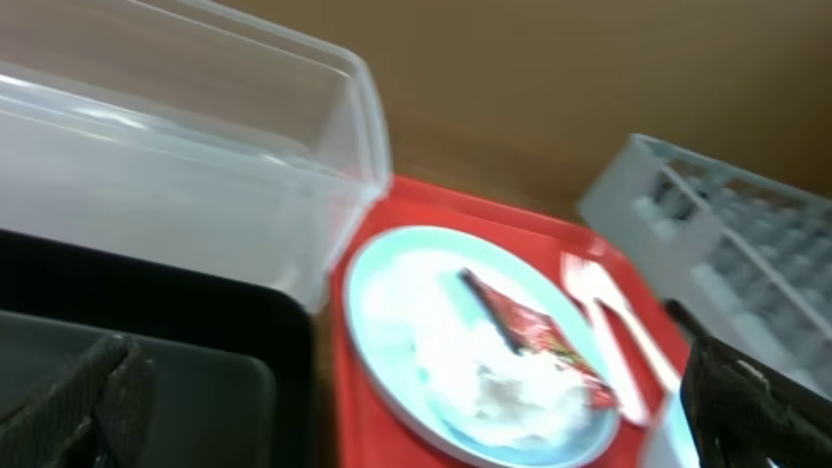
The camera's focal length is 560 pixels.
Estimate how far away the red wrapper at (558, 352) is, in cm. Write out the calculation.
Real size ≈ 10.6 cm
Opposite edges: (475, 293), (612, 391)
Size in pixels = √((612 - 475)² + (391 - 293)²) = 168 px
Depth = focal length · real size / size in pixels = 560 · 10.6 / 168 = 35.3 cm
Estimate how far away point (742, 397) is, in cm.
7.8
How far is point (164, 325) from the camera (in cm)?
27.0
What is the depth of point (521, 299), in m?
0.409
